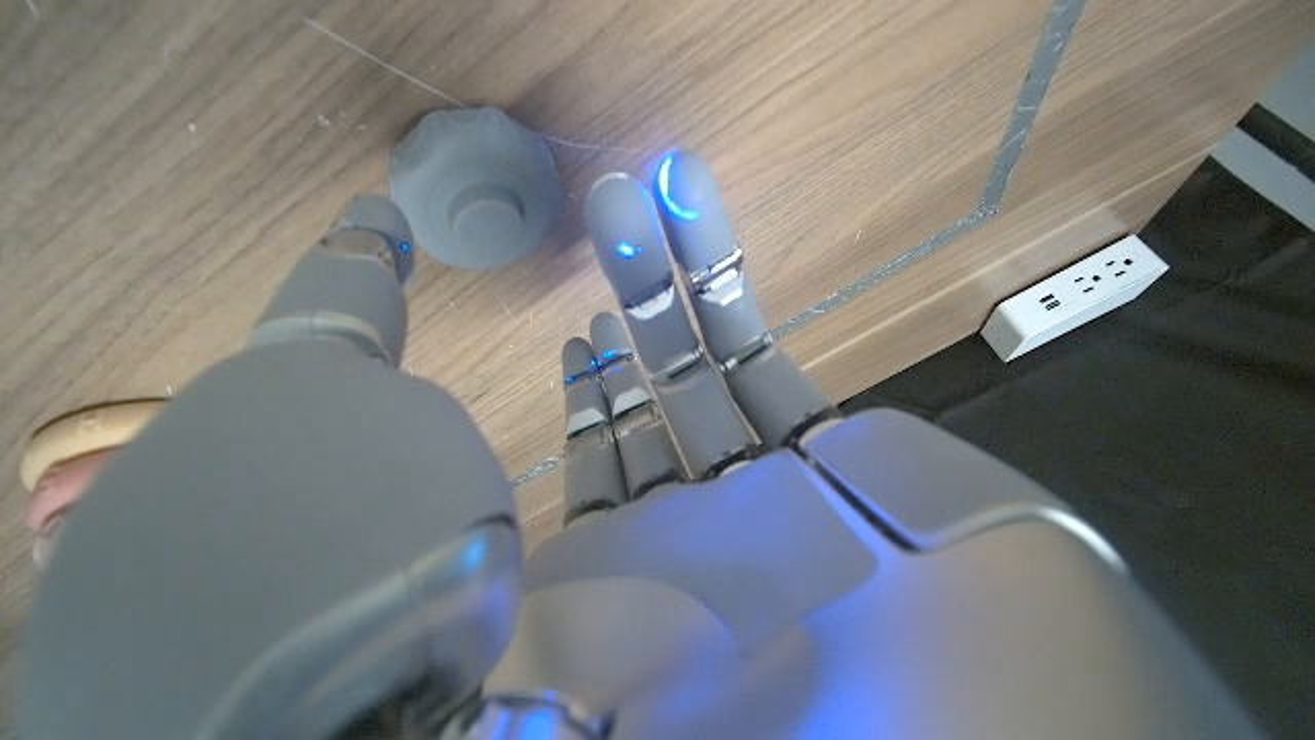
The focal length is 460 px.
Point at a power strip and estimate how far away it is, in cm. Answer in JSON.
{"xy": [1079, 294], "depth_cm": 46.4}
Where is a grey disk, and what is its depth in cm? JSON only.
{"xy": [477, 190], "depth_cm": 15.6}
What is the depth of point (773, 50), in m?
0.177
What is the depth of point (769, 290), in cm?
31.2
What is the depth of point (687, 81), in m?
0.175
